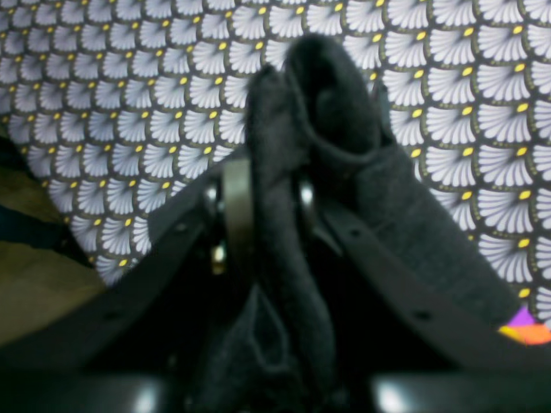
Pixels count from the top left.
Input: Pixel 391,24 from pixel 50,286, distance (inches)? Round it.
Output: 52 inches
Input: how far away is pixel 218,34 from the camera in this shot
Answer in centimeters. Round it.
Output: 23 centimeters
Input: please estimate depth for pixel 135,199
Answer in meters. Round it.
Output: 0.22 meters
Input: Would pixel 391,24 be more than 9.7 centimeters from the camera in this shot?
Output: yes
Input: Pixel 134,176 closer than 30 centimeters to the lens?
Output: yes
